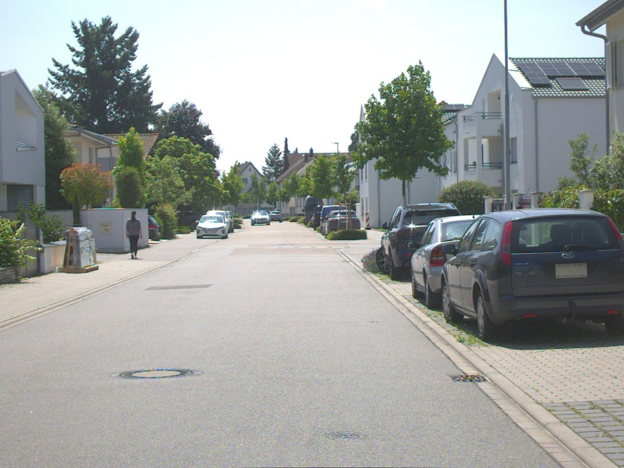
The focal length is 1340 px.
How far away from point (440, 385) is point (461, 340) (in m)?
4.18

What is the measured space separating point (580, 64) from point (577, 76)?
3074 millimetres

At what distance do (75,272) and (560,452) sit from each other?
28.5m

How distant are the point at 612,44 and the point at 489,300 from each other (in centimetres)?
2349

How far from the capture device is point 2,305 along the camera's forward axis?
79.6 feet

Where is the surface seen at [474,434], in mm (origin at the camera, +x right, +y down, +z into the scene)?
(1191, 1452, 9754)

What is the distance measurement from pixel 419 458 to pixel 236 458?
3.87 ft

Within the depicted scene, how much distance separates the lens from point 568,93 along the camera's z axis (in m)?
72.1

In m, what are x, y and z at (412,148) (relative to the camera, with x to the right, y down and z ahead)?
(2.62, -2.22, 35.00)

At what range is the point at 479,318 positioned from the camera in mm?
16372

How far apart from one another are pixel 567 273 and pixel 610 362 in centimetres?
128

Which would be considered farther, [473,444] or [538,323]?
[538,323]

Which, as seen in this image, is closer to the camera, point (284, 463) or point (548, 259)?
point (284, 463)

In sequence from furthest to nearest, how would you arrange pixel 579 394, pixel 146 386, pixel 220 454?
pixel 146 386
pixel 579 394
pixel 220 454

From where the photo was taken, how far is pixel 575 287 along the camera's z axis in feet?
47.9

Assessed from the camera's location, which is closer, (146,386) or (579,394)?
(579,394)

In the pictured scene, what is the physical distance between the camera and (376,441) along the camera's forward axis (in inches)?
363

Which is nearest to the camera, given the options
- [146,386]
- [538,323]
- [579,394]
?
[579,394]

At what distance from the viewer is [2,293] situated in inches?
1060

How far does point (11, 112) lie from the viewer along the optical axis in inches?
1988

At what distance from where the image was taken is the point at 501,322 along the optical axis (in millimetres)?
14806

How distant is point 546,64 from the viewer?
77.0 m

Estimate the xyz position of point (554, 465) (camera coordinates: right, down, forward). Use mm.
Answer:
(1534, 1450, 8422)
